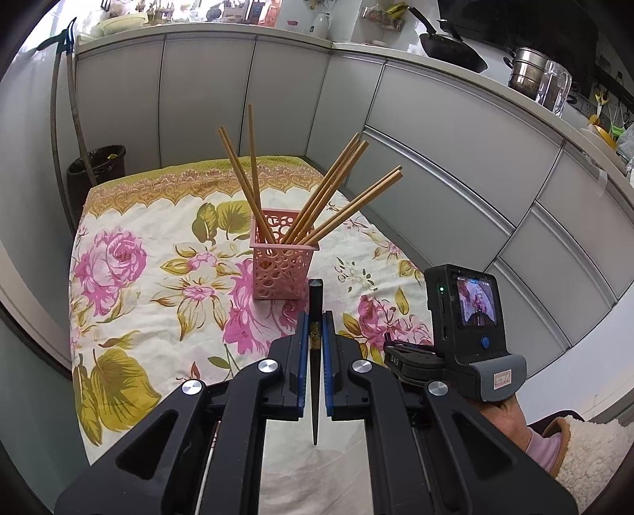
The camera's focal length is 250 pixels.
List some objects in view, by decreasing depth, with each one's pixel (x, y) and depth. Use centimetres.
- wooden chopstick: [290, 235]; 31.3 cm
- wooden chopstick: [265, 230]; 29.5 cm
- pink plastic basket: [280, 271]; 29.2 cm
- wooden chopstick: [345, 168]; 27.5 cm
- wooden chopstick: [329, 226]; 25.5 cm

